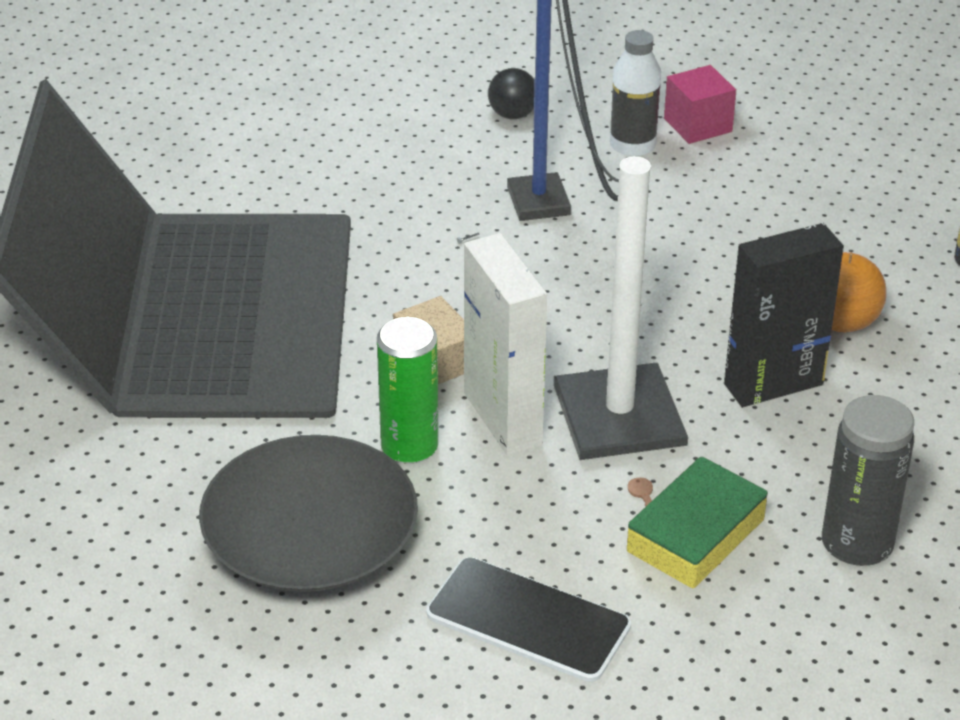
**Question:** Where along the depth axis is the can @ (408, 390), counting from the camera?
**Answer:** ~181 centimetres

**Question:** Could you estimate how far the box @ (782, 314) is from the camera?
**Answer:** ~188 centimetres

**Question:** I'd like to know the distance between the box @ (782, 314) and the can @ (408, 390).
**Answer:** ~35 centimetres

**Question:** How much distance separates the camera from the bowl @ (308, 512)?
**Answer:** ~182 centimetres

**Question:** What distance is point (321, 514) from the camera at?
**Answer:** ~182 centimetres

**Question:** Estimate the camera's range to point (160, 274).
**Answer:** ~206 centimetres

**Question:** How much more distant than point (639, 679) is point (461, 239)?
**Answer:** ~44 centimetres

**Question:** Please tell me the depth of point (118, 275) as seen from the camera.
**Answer:** ~202 centimetres

